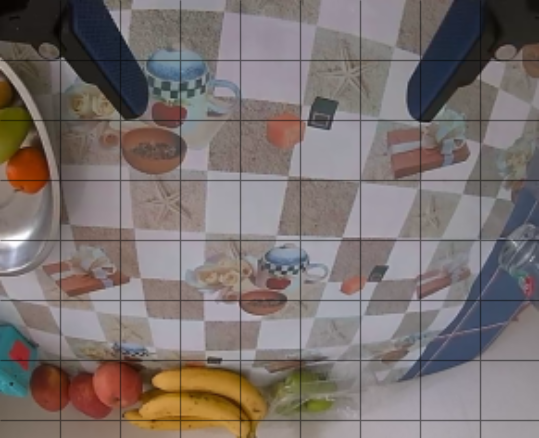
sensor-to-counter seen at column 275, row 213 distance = 0.282m.
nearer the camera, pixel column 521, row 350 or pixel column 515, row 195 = Pixel column 515, row 195.
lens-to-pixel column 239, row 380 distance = 0.406m.
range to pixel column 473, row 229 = 0.334m.
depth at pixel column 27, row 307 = 0.305m.
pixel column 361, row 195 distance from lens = 0.283m.
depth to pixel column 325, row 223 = 0.295m.
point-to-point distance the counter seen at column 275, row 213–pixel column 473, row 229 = 0.256m.
